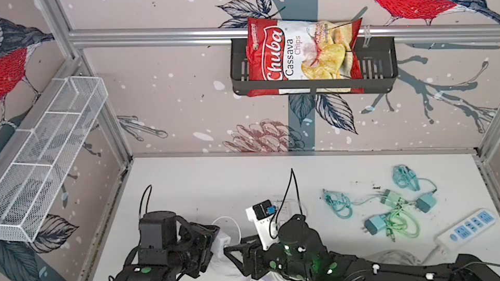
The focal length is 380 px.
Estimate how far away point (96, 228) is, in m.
1.122
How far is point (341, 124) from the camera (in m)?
1.232
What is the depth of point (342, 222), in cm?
106.6
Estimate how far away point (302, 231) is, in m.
0.659
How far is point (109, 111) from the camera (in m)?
1.150
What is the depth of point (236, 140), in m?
1.260
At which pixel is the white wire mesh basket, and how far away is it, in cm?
(22, 198), 73.0 cm
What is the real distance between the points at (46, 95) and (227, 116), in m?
0.491
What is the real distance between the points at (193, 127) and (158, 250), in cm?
65.1
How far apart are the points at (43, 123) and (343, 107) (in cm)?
80.1
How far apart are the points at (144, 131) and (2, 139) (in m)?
0.488
